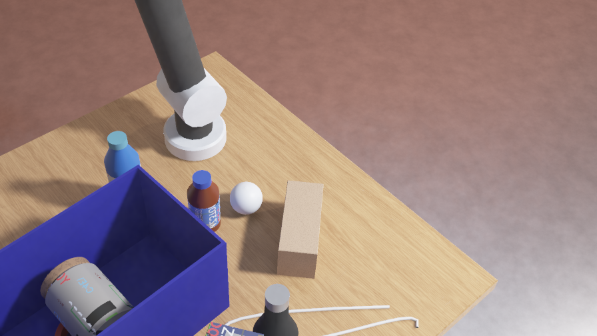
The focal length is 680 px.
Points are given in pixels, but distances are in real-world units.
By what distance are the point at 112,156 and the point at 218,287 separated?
0.903 feet

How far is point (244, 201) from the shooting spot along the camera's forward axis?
114.9 centimetres

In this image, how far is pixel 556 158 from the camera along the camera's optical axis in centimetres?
226.7

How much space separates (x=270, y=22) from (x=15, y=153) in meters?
1.593

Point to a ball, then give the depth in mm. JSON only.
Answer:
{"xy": [246, 198], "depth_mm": 1148}

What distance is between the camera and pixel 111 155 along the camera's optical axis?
3.543ft

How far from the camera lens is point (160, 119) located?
133.6 cm

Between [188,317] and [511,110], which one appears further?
[511,110]

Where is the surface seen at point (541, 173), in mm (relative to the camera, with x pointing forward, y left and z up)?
(2218, -793, -16)

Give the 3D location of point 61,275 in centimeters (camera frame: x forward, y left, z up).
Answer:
(95.1, 33.2, -15.1)

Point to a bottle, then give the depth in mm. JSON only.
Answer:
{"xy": [204, 199], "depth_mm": 1092}

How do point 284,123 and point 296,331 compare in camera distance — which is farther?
point 284,123

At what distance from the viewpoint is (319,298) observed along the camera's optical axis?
1083 mm

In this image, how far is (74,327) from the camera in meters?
0.926

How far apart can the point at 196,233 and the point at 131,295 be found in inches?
6.81

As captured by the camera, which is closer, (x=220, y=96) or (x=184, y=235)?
(x=184, y=235)

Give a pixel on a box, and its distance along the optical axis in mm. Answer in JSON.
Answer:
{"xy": [300, 229], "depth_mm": 1085}

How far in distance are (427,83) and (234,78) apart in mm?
1228

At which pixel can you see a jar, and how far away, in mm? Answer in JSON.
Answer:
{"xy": [82, 297], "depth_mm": 933}

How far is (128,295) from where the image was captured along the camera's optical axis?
1066 millimetres

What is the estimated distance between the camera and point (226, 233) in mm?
1159
